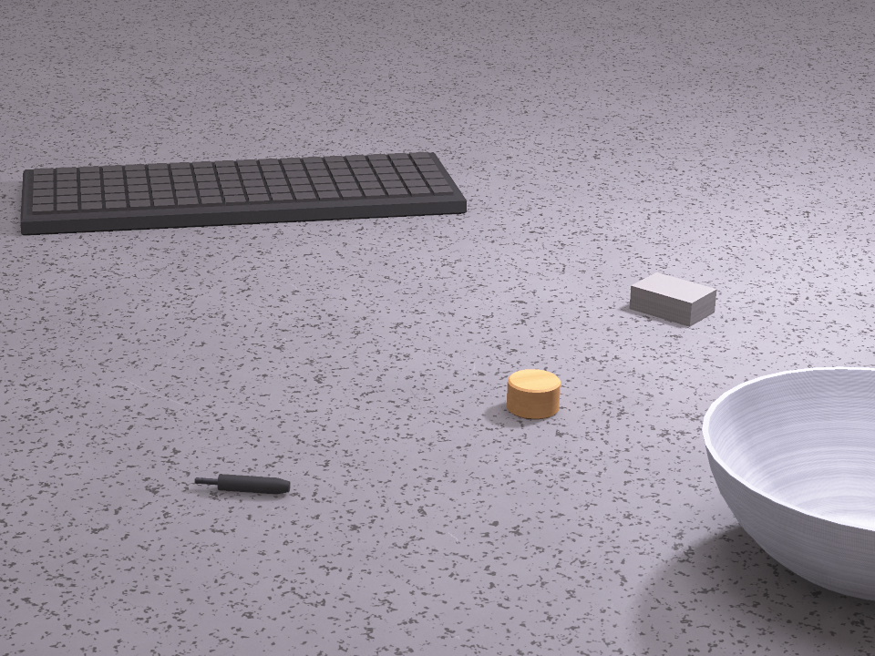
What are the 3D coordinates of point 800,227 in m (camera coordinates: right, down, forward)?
(0.297, -0.082, 1.397)

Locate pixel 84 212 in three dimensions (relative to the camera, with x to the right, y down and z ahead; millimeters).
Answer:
(-280, -91, 1353)

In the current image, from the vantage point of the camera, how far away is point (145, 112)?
5.467 ft

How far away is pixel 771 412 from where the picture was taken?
96.0cm

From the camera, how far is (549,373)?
1.075m

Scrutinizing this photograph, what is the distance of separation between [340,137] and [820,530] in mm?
879

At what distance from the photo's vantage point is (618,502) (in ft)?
3.164

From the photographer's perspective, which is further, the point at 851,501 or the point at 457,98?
the point at 457,98

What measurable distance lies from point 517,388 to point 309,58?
0.902 meters

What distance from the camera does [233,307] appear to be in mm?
1216

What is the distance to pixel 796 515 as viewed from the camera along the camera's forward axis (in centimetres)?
82.0

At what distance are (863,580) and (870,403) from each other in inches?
6.59

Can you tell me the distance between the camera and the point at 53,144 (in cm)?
156.5

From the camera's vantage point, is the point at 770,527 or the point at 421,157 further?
the point at 421,157

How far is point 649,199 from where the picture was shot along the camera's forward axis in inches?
57.29

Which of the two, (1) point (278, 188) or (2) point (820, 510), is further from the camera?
(1) point (278, 188)

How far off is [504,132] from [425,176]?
20.5 centimetres

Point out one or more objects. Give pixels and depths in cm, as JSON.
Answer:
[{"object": "cylinder", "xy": [533, 394], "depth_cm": 105.1}, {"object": "keyboard", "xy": [236, 192], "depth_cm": 139.7}]
